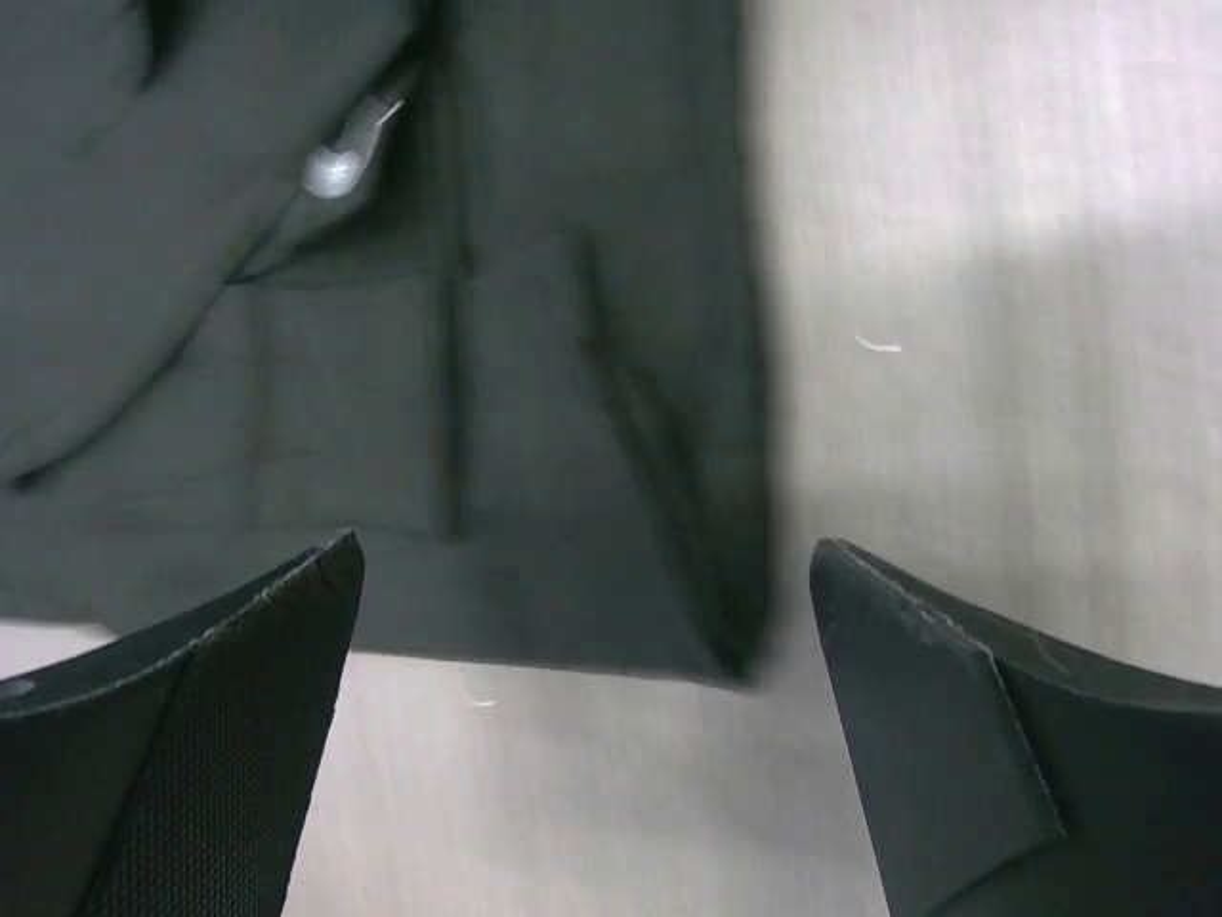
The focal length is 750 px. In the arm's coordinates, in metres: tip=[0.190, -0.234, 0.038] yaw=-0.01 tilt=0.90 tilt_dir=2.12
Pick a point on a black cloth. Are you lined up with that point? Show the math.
Black cloth: at (485, 362)
Spot straight below the gripper: (655, 530)
Gap right in the image: about -0.048 m
Gap up in the image: about 0.038 m
Image right, in the arm's axes = (cos(yaw), sin(yaw)) = (cos(-0.01), sin(-0.01)) = (1.000, -0.010)
Image up, in the arm's axes = (-sin(yaw), cos(yaw)) = (0.010, 1.000)
Move = gap right * image right + gap up * image up = -0.048 * (1.000, -0.010) + 0.038 * (0.010, 1.000) = (-0.048, 0.038) m
Target = tip + move = (0.190, -0.234) + (-0.048, 0.038) = (0.142, -0.196) m
Length of the move = sqrt((-0.048)^2 + 0.038^2) = 0.061 m
Lined up (within 0.02 m)? 0.061 >= 0.02, so no
